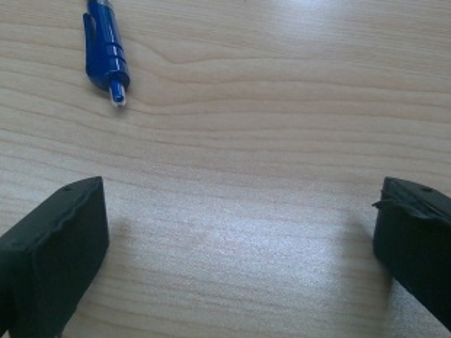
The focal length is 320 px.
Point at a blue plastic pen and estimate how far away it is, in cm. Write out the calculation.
Location: (104, 50)
Opposite edges: (85, 57), (122, 49)
Span in pixels = sqrt((122 - 85)^2 + (57 - 49)^2) = 38 px
Real span ≈ 1.6 cm
Distance from the camera = focal length * real span / span in pixels = 320 * 1.6 / 38 = 13.5 cm
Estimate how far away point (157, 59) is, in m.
0.139
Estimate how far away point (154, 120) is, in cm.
12.3
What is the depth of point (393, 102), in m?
0.128
